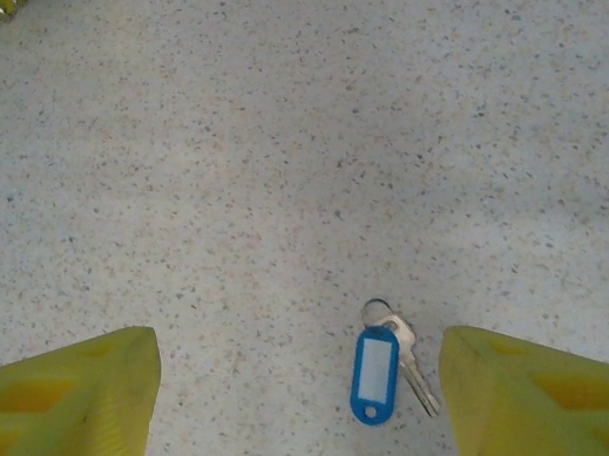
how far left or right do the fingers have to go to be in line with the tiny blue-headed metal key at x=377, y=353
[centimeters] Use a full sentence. The horizontal offset in the image from the tool tip to the tiny blue-headed metal key at x=377, y=353 is 4.3 cm right.
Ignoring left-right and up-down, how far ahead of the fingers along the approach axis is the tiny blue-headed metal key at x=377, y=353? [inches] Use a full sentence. To be level with the tiny blue-headed metal key at x=377, y=353, the gripper must still advance 4.2 in.
